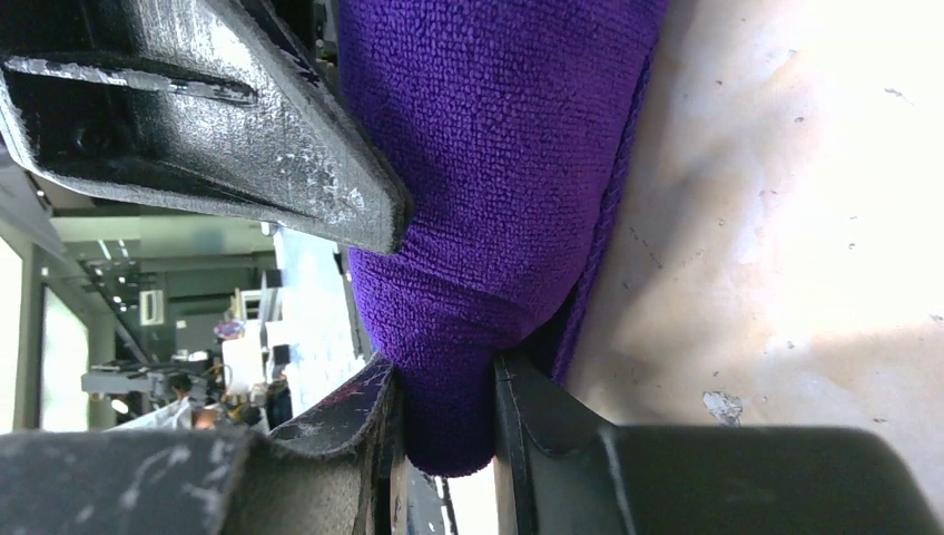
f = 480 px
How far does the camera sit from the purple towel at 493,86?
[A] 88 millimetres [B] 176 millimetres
A

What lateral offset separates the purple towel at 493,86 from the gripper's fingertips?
8 millimetres to the right

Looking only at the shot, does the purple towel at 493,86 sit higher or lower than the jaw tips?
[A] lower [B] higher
B

